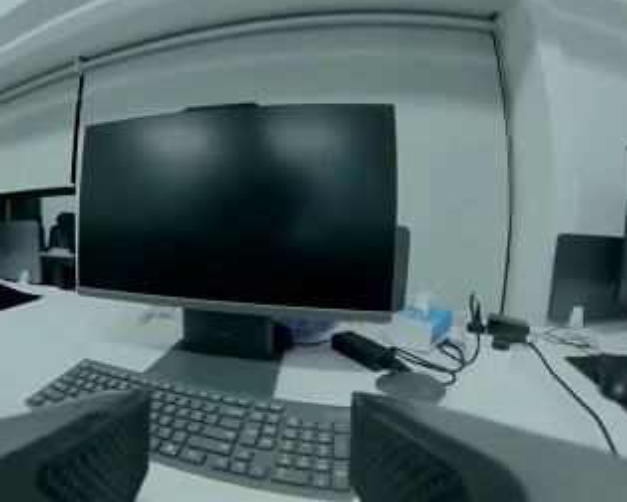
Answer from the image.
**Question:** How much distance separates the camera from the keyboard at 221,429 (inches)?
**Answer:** 12.1 in.

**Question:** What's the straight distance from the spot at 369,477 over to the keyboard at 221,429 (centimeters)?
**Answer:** 28.8 cm.

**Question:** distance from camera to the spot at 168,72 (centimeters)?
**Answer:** 102.4 cm.

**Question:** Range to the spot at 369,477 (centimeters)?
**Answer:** 8.3 cm.

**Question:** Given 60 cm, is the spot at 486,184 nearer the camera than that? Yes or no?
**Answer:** No.

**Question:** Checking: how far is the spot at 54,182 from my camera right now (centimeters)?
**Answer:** 109.7 cm.

